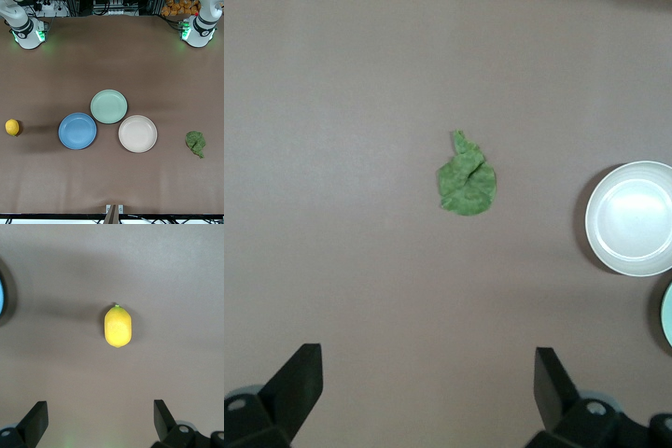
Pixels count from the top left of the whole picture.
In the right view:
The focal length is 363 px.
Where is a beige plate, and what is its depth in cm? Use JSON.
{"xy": [641, 220], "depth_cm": 63.1}
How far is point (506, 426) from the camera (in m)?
0.67
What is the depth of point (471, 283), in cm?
64.6
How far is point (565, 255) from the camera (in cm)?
64.3
